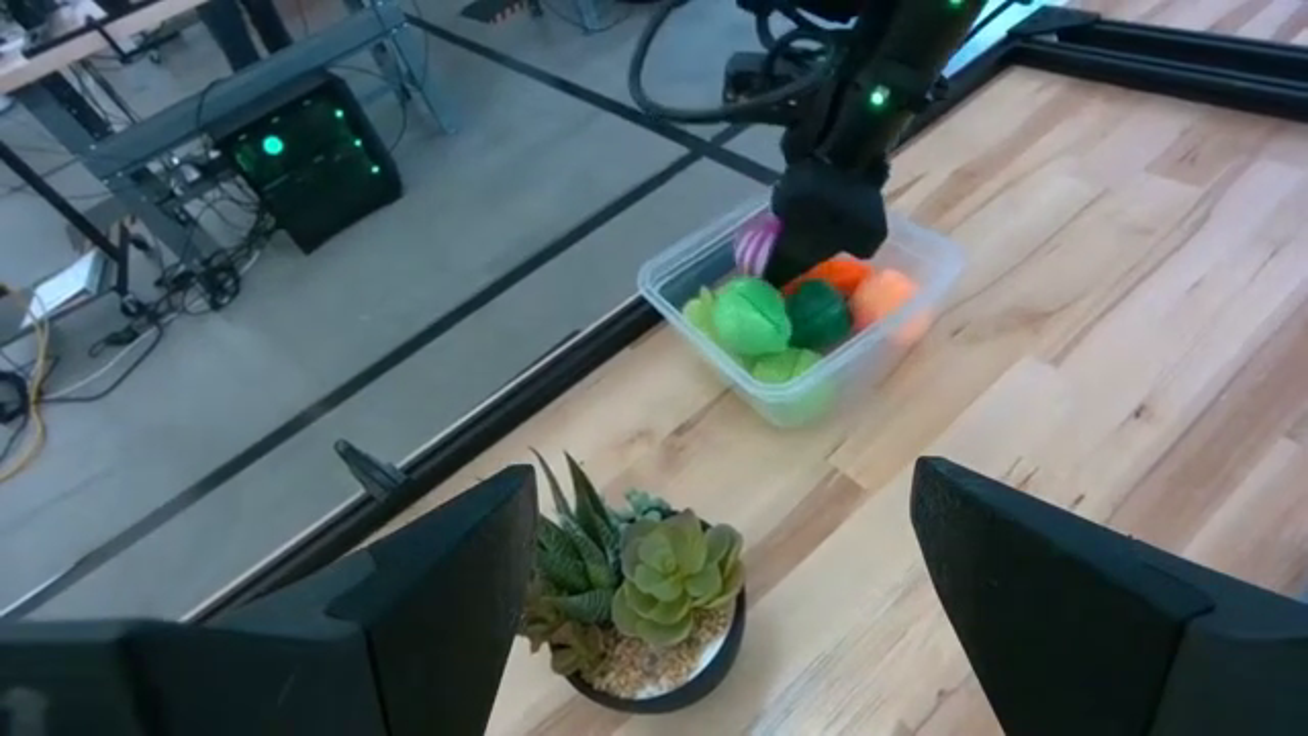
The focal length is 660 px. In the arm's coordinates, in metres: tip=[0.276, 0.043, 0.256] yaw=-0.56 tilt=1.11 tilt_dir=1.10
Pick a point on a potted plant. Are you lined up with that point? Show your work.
Potted plant: pixel (634, 614)
Going straight down, the gripper lands: below the image
Error right in the image ≈ -0.061 m
Error up in the image ≈ 0.068 m
Image right, in the arm's axes = (cos(yaw), sin(yaw)) = (cos(-0.56), sin(-0.56)) = (0.847, -0.531)
Image up, in the arm's axes = (-sin(yaw), cos(yaw)) = (0.531, 0.847)
Move = error right × image right + error up × image up = -0.061 × (0.847, -0.531) + 0.068 × (0.531, 0.847) = (-0.016, 0.090) m
Target = tip + move = (0.276, 0.043) + (-0.016, 0.090) = (0.260, 0.133) m
Distance to move = √((-0.016)² + 0.090²) = 0.091 m
Lined up (within 0.02 m)? 0.091 ≥ 0.02, so no
